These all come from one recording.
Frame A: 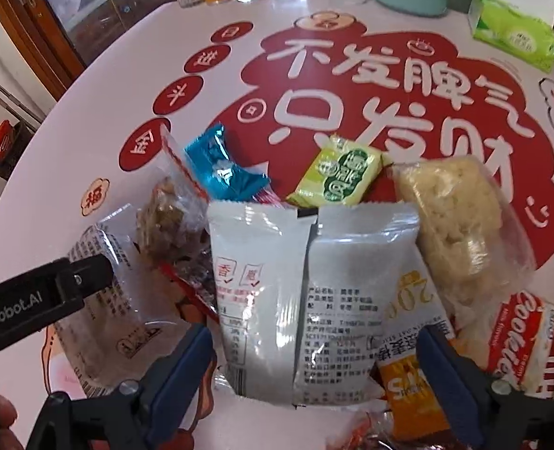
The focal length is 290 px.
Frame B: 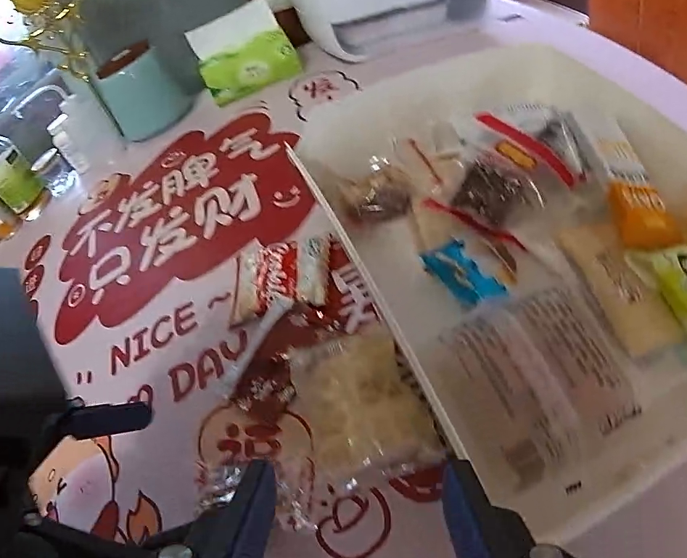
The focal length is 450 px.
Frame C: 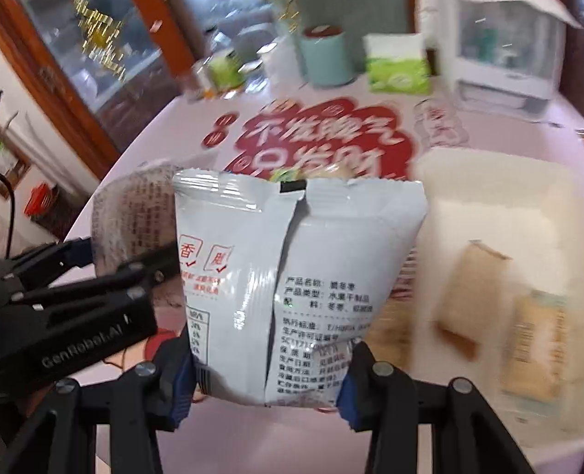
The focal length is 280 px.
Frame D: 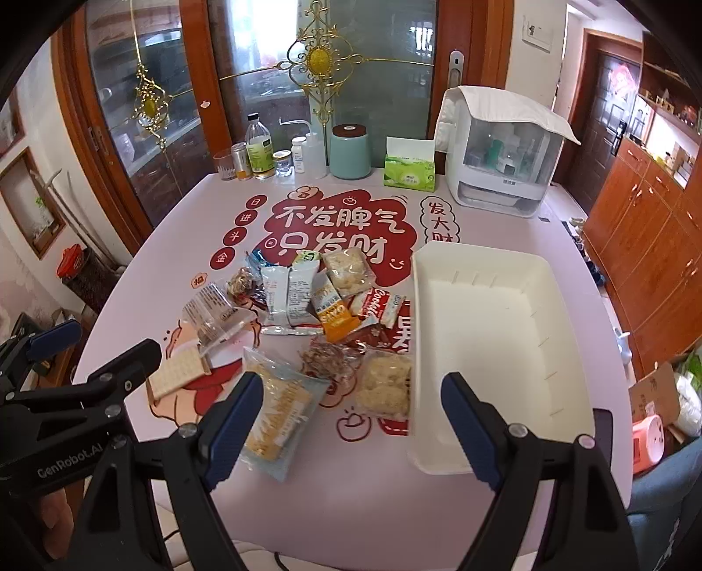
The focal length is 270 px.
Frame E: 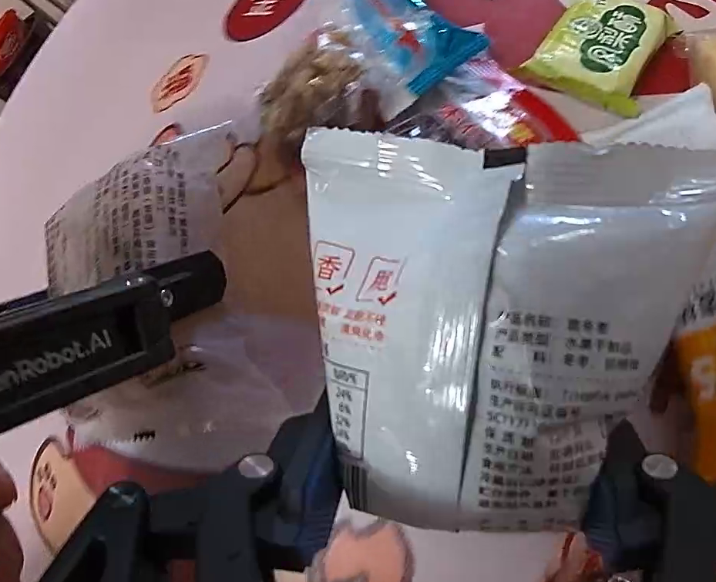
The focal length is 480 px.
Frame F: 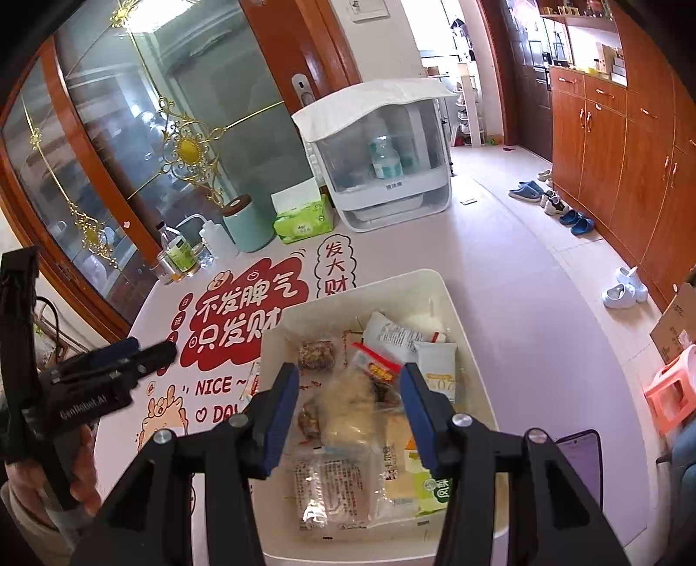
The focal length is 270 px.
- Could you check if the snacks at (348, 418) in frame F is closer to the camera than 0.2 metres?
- No.
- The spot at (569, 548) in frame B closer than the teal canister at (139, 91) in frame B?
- Yes.
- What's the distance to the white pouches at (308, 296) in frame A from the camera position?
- It's about 0.105 metres away.
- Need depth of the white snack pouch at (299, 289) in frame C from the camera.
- 0.081 metres.
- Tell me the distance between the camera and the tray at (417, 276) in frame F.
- 0.334 metres, roughly.
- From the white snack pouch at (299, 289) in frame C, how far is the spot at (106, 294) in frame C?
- 0.068 metres
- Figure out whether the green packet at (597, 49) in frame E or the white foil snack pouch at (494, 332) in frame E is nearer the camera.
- The white foil snack pouch, I think.
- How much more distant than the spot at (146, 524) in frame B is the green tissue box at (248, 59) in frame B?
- It's 0.302 metres farther away.
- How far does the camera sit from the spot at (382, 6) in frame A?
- I'd estimate 0.312 metres.
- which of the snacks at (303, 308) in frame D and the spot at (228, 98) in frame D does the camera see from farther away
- The spot at (228, 98) in frame D, I'd say.
